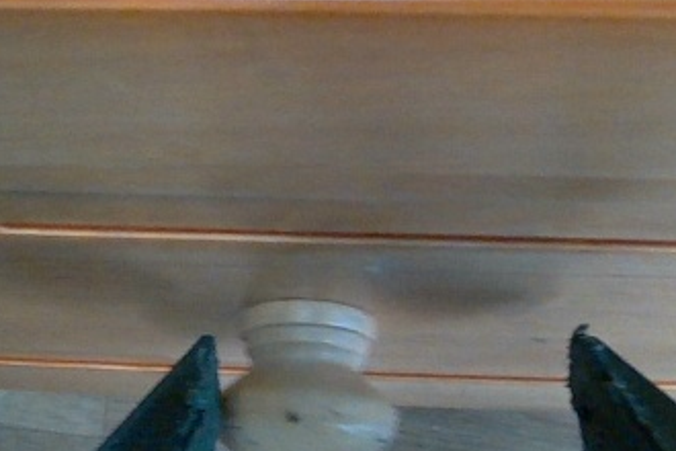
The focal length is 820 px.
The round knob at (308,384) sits 95 millimetres from the camera.
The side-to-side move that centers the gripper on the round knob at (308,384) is 9 millimetres left.
